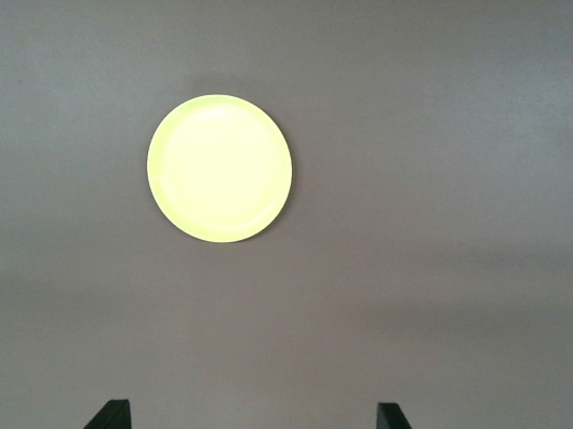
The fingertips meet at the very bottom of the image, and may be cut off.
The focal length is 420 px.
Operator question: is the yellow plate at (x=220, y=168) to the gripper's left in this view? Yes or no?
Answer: Yes
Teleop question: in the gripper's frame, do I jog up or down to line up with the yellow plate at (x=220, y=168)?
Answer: Up
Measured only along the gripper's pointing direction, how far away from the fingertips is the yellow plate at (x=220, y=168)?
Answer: 399 mm
